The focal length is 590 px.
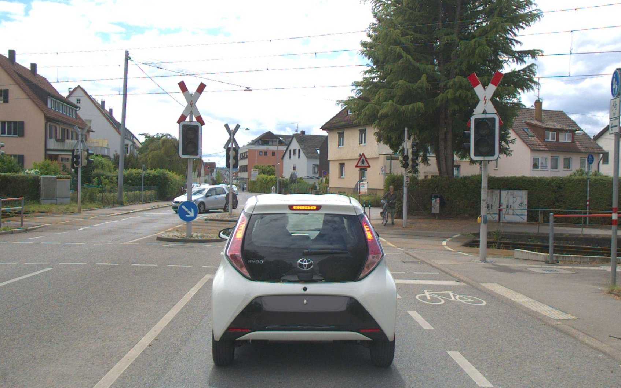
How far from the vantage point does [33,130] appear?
53.0 m

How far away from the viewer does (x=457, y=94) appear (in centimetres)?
2458

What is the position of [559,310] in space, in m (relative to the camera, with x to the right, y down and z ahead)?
(3.26, 1.45, 7.81)

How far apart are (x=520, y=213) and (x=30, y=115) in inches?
1740

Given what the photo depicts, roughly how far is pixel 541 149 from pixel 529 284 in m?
51.7

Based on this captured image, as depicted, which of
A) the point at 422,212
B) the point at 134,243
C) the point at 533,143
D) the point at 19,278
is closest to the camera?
the point at 19,278

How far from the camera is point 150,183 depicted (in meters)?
53.8

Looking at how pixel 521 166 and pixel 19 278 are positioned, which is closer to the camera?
pixel 19 278

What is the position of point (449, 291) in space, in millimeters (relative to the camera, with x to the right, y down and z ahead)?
(2213, 1470, 9462)

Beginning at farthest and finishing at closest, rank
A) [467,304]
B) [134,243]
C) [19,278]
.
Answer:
1. [134,243]
2. [19,278]
3. [467,304]

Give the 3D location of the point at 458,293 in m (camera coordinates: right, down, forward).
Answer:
(2.29, 1.46, 9.20)

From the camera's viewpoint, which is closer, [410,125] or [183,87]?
[183,87]

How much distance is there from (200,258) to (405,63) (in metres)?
15.3

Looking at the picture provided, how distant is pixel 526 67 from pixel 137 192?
31786 millimetres

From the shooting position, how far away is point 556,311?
7699 millimetres

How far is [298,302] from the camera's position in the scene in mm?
4957

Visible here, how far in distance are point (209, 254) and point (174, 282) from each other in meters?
4.12

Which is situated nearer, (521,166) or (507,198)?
(507,198)

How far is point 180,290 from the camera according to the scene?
29.5 ft

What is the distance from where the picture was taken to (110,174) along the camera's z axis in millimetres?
53249

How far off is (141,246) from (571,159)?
5555cm

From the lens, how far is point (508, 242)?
2144 cm

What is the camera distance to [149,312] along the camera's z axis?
7.27 metres
